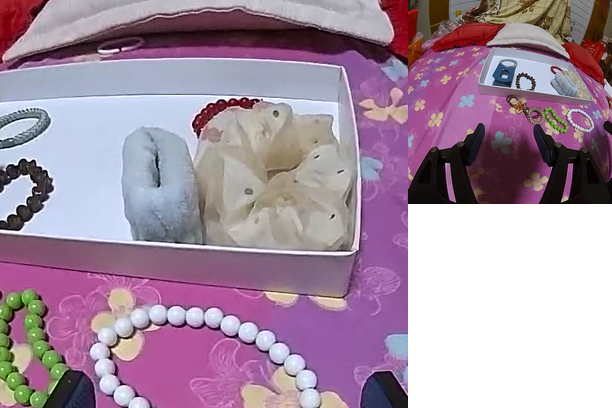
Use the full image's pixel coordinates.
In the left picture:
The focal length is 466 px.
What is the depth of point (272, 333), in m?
0.210
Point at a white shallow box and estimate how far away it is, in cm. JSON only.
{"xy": [141, 257], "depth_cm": 22.9}
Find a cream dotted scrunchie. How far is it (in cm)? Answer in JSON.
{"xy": [277, 185], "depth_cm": 24.0}
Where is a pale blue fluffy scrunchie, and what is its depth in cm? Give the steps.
Location: (160, 189)
Edges: (122, 191), (196, 182)
Span in the image = √((196 − 122)² + (191 − 182)²) = 75 px
Actual span ≈ 3.6 cm
Distance from the camera = focal length × actual span ÷ span in the image = 466 × 3.6 ÷ 75 = 22.4 cm
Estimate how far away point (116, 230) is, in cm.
27.0
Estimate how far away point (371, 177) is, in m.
0.286
